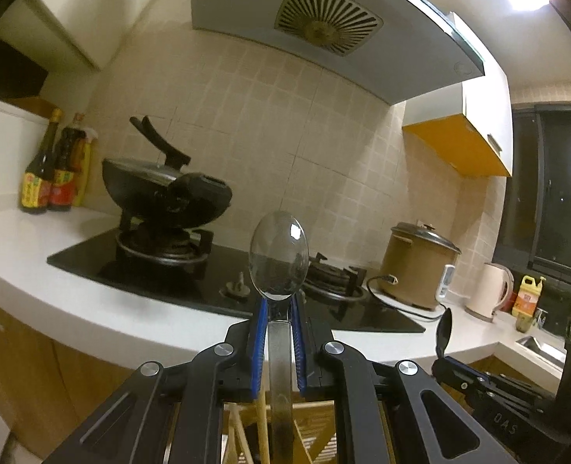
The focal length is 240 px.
Can you tell me whether point [216, 151] or point [436, 157] is closer to the camera?
point [216, 151]
Guess how far point [215, 52] is from the lens. A rough figure will do.
0.66 m
camera to point [343, 400] distance pls
A rough figure will do.
0.05 m
How much distance separates the camera from point [110, 212]? A rough figure will do.
0.65 m
Please report the distance between the lens and point [422, 170]. A rough figure will do.
0.97 m
distance from camera to point [120, 377]? A rough figure will do.
0.20 m
